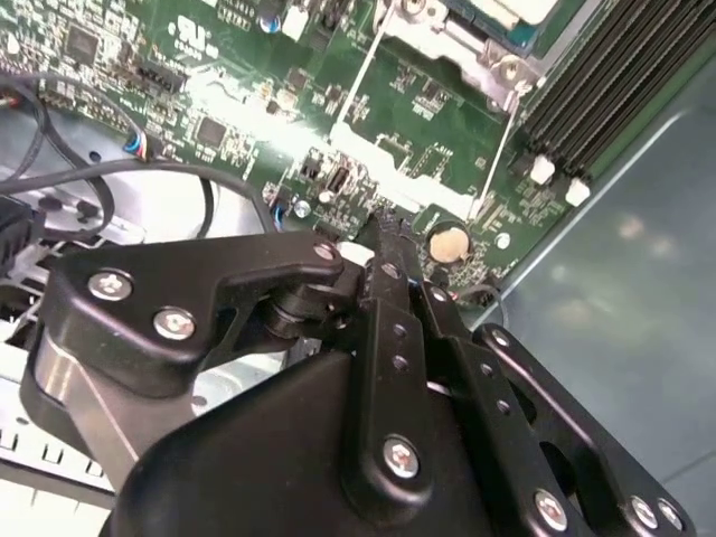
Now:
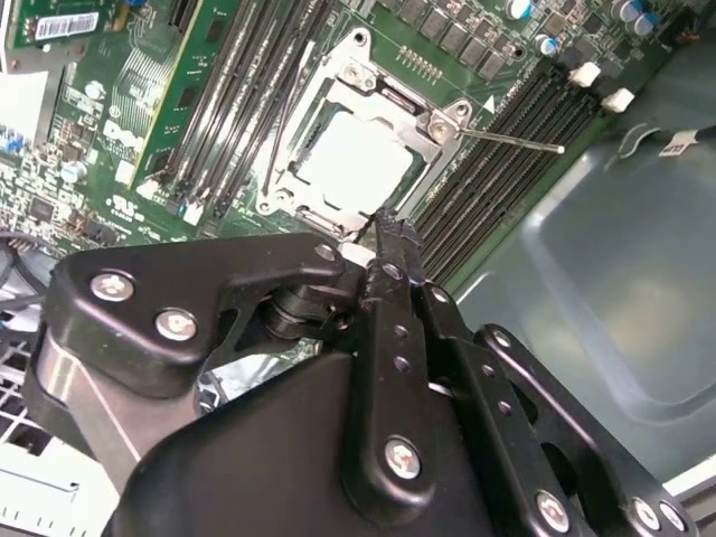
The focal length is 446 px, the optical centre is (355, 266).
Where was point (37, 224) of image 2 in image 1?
[75, 69]
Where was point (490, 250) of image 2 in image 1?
[679, 85]
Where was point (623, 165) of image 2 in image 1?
out of view
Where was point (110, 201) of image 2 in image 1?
[173, 28]
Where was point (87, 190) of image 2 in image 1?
[144, 11]
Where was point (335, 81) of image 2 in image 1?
out of view
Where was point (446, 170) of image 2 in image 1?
out of view
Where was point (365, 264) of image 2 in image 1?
moved
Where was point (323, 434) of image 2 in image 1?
on the gripper
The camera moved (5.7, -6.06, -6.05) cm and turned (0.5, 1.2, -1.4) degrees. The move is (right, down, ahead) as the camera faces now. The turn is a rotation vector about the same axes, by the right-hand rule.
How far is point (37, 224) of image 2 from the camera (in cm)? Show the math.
Match in image 1: (75, 69)
Lens distortion: small
With the camera's turn undone = (75, 69) rotated by (-0.5, -1.2, 1.4) degrees = (68, 64)
Disparity in y = 64 - 224 = -160 px
Pixels from centre = 64 - 266 = -202 px
Depth = (focal length · move down - pixels from centre · move ahead) / disparity = (446 · (-6.06) - (-202) · (-6.05)) / (-160) = (-2702.76 - 1222.1) / (-160) = -3924.86 / (-160) = 24.5 cm
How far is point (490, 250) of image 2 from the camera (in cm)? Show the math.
Match in image 1: (679, 85)
Lens distortion: small
With the camera's turn undone = (679, 85) rotated by (-0.5, -1.2, 1.4) degrees = (668, 100)
Disparity in x = 668 - 490 = 178 px
Pixels from centre = 668 - 355 = 313 px
Depth = (focal length · move right - pixels from centre · move ahead) / disparity = (446 · 5.7 - 313 · (-6.05)) / 178 = (2542.2 - (-1893.65)) / 178 = 4435.85 / 178 = 24.9 cm
